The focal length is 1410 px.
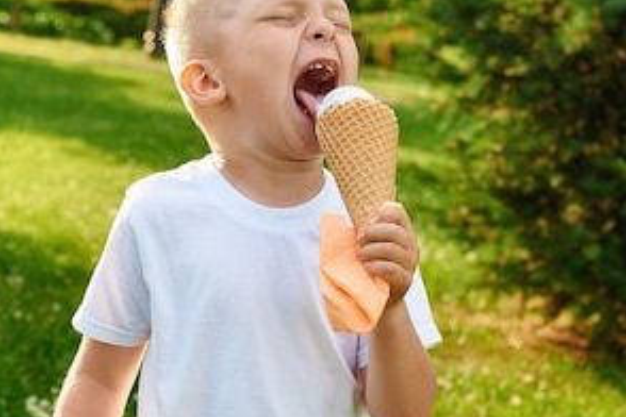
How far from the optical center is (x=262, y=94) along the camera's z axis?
2.39 meters

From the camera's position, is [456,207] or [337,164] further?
[456,207]

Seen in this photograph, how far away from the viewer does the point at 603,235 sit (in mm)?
7453

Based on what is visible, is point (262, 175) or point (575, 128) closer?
point (262, 175)

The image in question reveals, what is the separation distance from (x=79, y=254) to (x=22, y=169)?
398 centimetres

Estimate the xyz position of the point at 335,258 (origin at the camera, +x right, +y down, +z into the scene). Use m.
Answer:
(0.03, 0.08, 2.20)

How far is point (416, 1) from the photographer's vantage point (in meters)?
8.09

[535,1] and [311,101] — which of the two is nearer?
[311,101]

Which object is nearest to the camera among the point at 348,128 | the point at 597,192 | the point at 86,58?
the point at 348,128

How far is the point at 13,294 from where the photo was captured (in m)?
7.61

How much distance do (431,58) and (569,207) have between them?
1.22 meters

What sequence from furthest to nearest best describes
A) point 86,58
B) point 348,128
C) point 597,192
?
point 86,58, point 597,192, point 348,128

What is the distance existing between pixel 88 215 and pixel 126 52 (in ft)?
90.5

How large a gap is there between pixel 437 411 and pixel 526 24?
229 cm

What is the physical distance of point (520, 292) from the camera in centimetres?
795

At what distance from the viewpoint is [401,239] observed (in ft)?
7.20

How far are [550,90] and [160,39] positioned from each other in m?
4.85

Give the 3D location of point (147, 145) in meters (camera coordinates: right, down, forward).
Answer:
(-1.82, -0.69, 15.52)

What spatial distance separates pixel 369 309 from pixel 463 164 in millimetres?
5883

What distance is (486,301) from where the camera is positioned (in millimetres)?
8375

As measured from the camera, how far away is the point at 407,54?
26.3ft

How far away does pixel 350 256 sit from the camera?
2.21m

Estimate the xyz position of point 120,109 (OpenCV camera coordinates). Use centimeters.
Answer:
(-270, -139, 1967)
